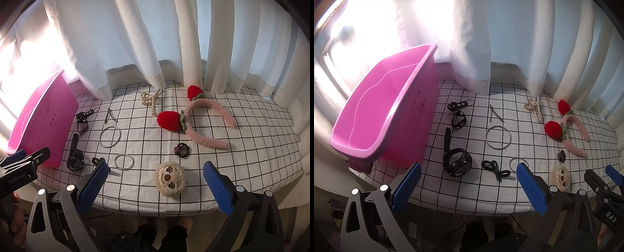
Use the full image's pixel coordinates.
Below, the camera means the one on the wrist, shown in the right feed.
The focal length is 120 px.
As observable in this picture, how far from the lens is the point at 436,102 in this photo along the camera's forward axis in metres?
0.383

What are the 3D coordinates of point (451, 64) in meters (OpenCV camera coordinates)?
(-0.065, -0.241, 0.387)

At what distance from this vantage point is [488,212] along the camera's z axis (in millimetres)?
229

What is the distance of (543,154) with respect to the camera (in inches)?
11.06

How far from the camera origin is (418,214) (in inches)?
30.31

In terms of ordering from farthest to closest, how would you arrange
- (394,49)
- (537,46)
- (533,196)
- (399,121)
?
1. (394,49)
2. (537,46)
3. (399,121)
4. (533,196)

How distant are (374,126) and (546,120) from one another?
1.895 ft

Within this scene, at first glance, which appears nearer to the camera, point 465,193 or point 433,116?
point 465,193

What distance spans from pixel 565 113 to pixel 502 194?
0.347m

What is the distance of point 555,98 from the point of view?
1.220ft

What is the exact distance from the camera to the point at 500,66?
37.1 cm

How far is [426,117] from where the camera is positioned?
0.971ft

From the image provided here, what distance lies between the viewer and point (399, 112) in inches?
5.90

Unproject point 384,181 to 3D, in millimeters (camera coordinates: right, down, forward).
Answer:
(-254, 154, 265)

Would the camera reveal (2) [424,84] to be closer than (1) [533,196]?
No

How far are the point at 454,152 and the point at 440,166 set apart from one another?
54mm

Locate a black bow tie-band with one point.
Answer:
[494, 169]

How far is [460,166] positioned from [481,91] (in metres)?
0.256

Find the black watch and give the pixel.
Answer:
[456,159]
